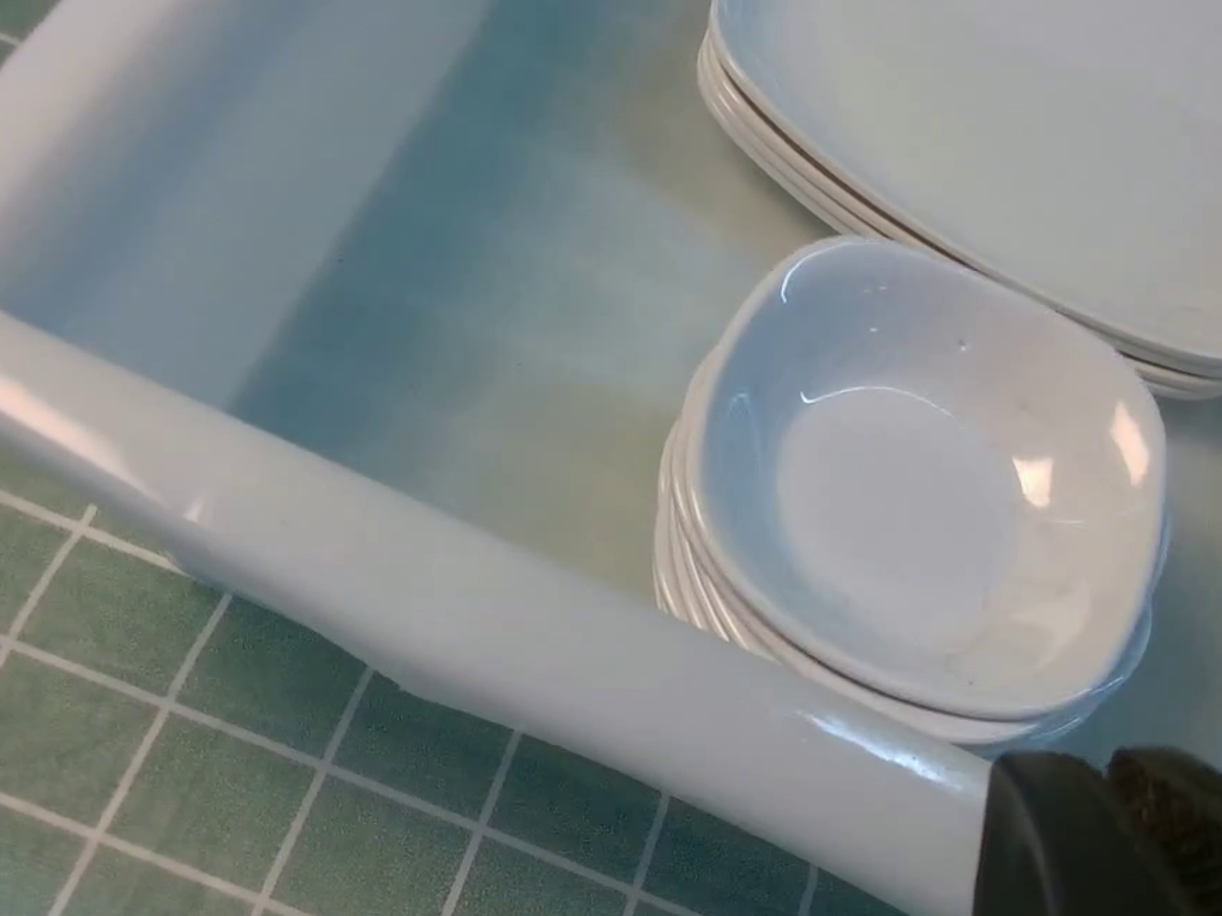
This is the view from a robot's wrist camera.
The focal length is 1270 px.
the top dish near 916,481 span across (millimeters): 129
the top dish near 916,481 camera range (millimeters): 361
